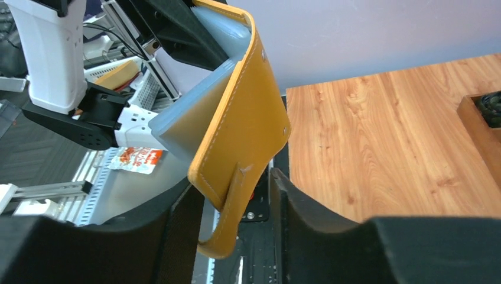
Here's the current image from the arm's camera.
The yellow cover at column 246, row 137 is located 0.03m from the end effector's fingertips.
